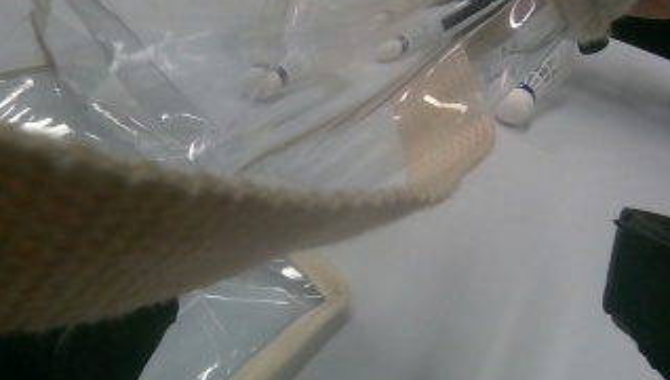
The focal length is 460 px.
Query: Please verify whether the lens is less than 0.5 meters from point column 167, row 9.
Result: yep
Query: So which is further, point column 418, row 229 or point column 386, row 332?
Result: point column 418, row 229
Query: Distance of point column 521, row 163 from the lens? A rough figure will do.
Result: 0.29 meters
